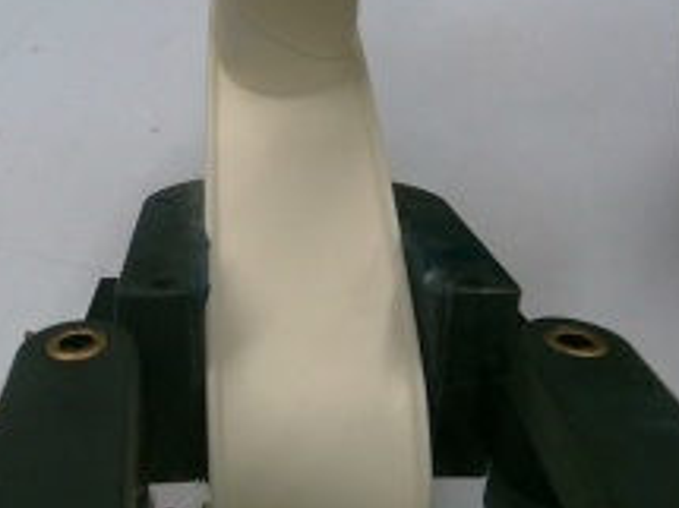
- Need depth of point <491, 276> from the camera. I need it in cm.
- 9 cm
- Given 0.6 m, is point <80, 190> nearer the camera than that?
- Yes
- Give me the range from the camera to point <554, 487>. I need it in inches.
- 3 in
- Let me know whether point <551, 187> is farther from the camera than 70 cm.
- No
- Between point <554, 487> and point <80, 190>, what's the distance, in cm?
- 27 cm
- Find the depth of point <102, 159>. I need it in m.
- 0.31 m
